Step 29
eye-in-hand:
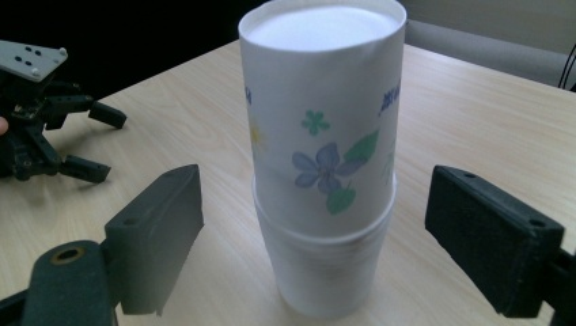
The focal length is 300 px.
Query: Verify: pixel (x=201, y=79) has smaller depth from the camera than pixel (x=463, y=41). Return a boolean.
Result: true
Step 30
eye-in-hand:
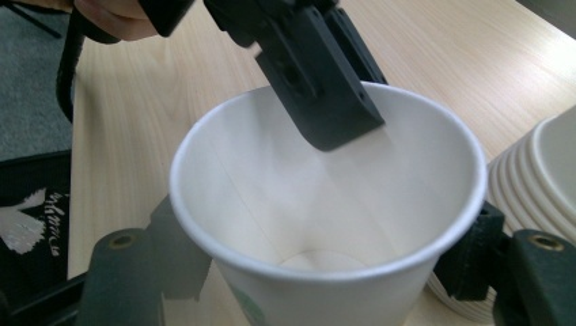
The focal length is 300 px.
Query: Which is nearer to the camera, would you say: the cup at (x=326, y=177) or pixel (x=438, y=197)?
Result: pixel (x=438, y=197)
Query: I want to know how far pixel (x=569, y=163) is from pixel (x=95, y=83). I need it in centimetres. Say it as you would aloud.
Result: thirty-two centimetres
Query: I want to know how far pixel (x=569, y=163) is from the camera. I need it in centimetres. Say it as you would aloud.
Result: ten centimetres
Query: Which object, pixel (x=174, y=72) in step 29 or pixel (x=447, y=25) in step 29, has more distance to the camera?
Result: pixel (x=447, y=25) in step 29
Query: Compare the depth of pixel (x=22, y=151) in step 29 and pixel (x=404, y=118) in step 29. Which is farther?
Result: pixel (x=404, y=118) in step 29
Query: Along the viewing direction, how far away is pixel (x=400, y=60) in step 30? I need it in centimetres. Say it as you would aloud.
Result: thirty-three centimetres
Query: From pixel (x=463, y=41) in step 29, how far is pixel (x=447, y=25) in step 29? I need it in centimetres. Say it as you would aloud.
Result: eleven centimetres
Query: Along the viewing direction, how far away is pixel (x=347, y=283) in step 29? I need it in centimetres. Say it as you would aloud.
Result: seventeen centimetres
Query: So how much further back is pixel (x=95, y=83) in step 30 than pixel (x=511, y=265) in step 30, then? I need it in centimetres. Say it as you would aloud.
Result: twenty centimetres
